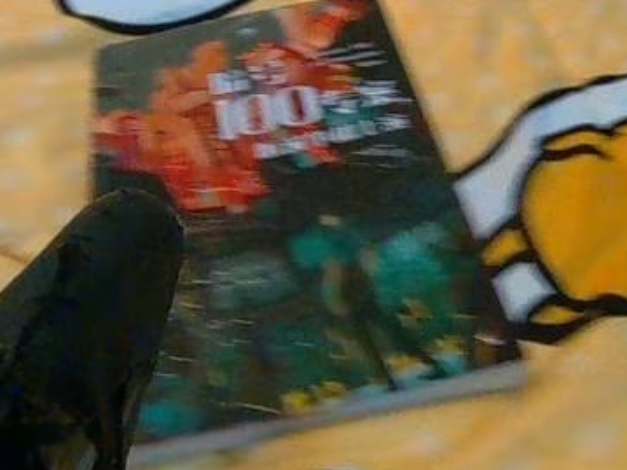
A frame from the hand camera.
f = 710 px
<question>what depth is point (60, 13) at
Roughly is fine.</question>
<answer>356 mm</answer>
<question>Estimate depth: point (9, 102). Roughly is fine.</question>
<answer>315 mm</answer>
<question>i need the depth for point (142, 84)
Roughly is fine.</question>
<answer>320 mm</answer>
<question>Checking: how far is point (367, 455) from my camera right now? Roughly is fine.</question>
<answer>220 mm</answer>
<question>How much distance separates the camera from point (323, 56)? Roughly is fine.</question>
<answer>320 mm</answer>
<question>From the viewpoint of this shot, is point (161, 182) under 600 mm away? Yes or no?</question>
<answer>yes</answer>
<question>From where this photo was taken, how far away is point (491, 413)? Roughly is fine.</question>
<answer>225 mm</answer>
